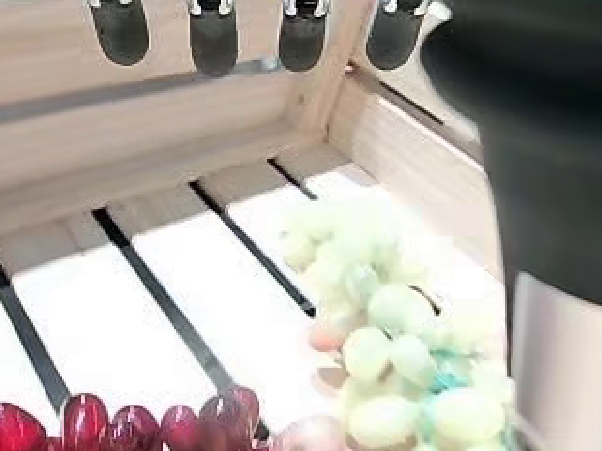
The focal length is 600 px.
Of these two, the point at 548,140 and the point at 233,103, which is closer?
the point at 548,140

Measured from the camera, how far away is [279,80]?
17.96 inches

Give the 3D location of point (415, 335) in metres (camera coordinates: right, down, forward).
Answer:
(0.057, 0.056, 0.314)

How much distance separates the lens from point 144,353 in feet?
1.057

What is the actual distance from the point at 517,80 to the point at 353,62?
1.452 feet

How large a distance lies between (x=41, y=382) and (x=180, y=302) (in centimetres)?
9.0

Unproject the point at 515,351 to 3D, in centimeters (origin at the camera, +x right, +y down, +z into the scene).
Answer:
(2.6, 1.5, 7.6)

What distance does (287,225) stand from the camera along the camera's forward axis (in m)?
0.432

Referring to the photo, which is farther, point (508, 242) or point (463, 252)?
point (463, 252)

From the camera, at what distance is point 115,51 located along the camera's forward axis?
0.167 metres

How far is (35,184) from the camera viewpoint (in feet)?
1.213

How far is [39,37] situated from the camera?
1.023 feet

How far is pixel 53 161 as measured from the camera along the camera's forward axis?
0.369m

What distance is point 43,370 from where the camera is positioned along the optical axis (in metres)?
0.300

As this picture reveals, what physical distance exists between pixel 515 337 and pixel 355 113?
0.445 m

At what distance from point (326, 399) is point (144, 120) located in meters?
0.213

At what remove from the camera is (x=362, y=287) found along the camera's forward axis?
1.154 feet

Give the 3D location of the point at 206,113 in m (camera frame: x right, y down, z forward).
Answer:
(-0.069, -0.080, 0.429)

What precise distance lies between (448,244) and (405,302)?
5.70 inches

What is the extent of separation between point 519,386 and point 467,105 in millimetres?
36
